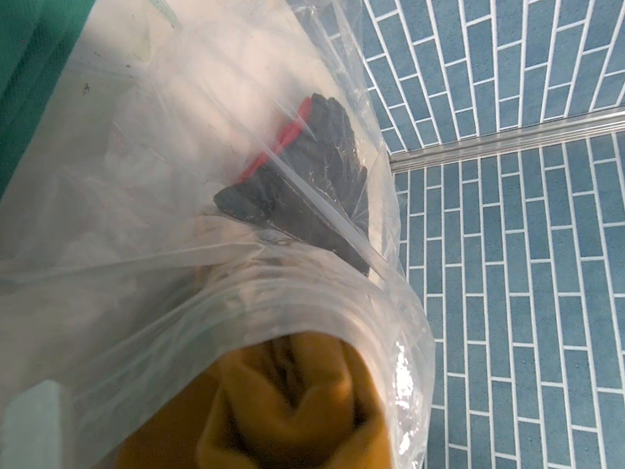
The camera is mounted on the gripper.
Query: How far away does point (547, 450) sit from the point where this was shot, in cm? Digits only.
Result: 53.4
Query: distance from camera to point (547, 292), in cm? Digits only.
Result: 60.1
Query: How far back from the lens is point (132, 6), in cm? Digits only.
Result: 26.7
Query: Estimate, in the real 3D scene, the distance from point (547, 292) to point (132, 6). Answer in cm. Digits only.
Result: 73.6
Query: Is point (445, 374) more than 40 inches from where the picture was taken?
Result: no
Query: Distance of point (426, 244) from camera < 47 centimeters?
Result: no
